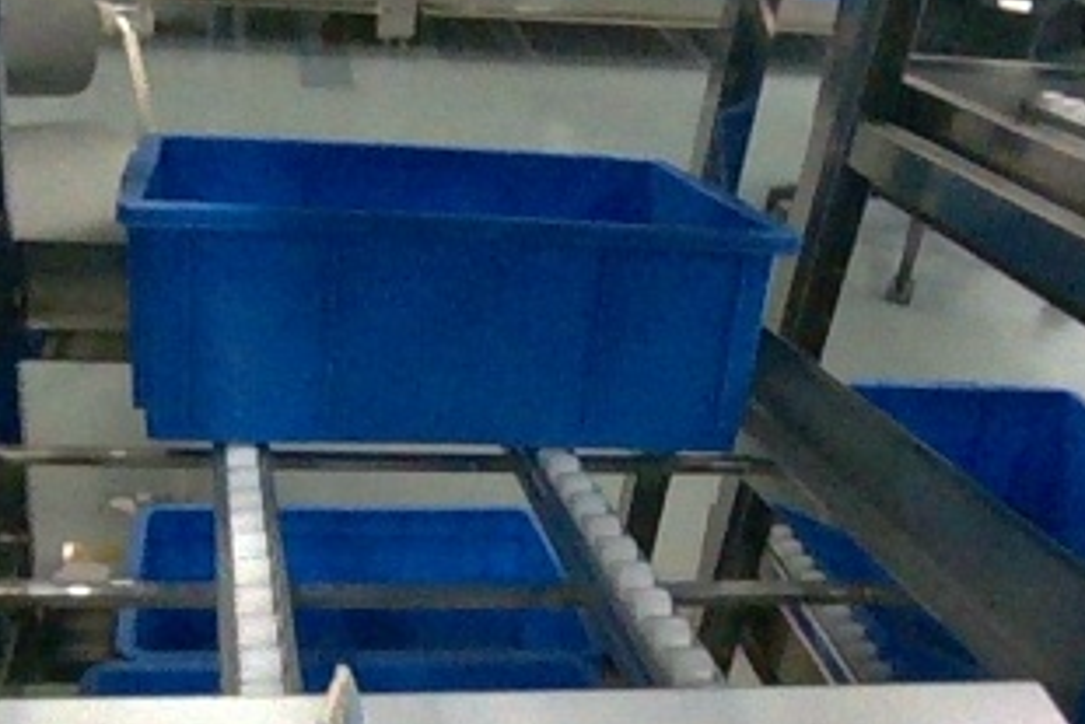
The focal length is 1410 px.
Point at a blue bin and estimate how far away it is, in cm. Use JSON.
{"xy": [264, 323], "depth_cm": 97.0}
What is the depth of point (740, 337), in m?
1.039
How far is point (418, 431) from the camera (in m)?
1.029
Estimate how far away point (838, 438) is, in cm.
103.3
